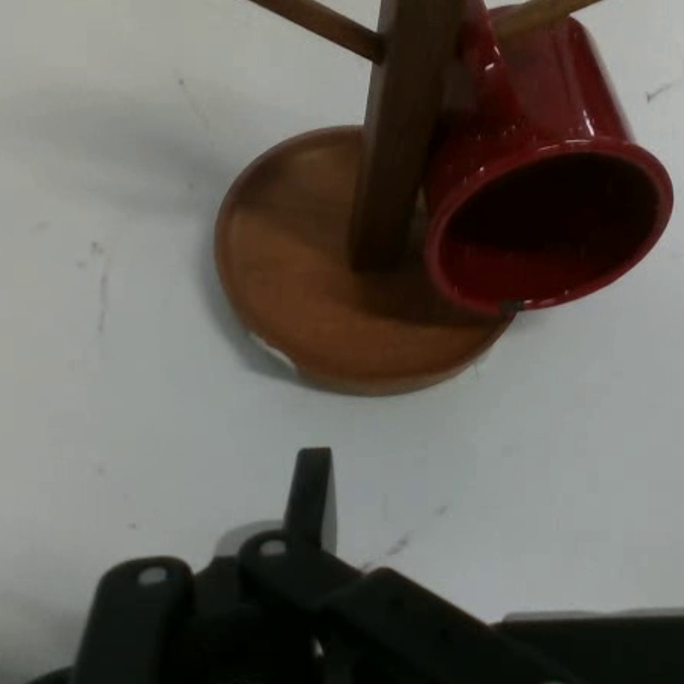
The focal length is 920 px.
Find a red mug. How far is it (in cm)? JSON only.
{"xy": [547, 203], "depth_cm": 43.5}
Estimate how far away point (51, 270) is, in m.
0.439
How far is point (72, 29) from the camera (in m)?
0.511
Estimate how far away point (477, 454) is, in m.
0.421
